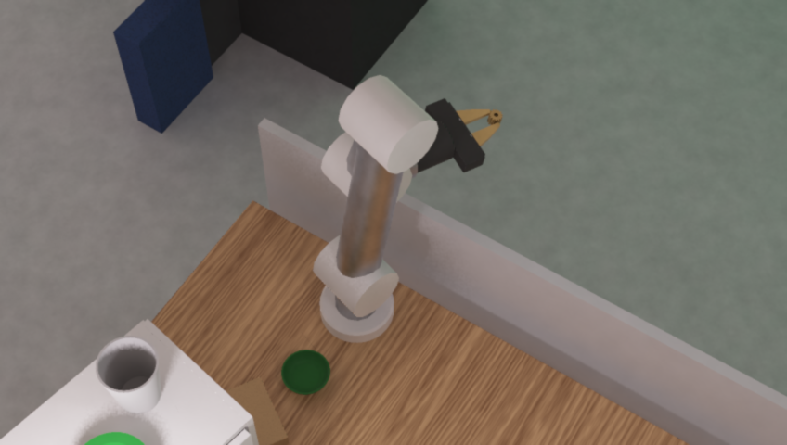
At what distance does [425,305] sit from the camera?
2097 millimetres

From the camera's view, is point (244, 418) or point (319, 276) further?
point (319, 276)

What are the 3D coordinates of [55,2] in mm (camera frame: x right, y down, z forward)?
(-1022, -666, 3657)

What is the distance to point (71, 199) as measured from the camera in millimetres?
3279

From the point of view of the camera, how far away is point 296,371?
2.024 meters

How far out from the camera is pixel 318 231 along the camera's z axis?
89.75 inches

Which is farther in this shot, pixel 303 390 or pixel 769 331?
pixel 769 331

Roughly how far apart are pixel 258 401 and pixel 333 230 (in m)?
0.404

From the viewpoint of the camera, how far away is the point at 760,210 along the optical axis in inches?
129.17

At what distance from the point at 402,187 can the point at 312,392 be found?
0.382 metres

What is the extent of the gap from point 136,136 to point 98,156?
0.119m

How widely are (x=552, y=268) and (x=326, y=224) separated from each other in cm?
109.0

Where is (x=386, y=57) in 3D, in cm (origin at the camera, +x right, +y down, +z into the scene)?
(-2.0, -48.4, 355.4)

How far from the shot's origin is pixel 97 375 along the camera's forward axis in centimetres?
153.6

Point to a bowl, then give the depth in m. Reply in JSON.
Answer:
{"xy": [305, 372], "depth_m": 2.023}

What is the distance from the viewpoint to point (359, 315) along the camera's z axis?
196.9 cm

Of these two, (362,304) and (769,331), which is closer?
(362,304)

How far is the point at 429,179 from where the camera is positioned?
10.912 feet
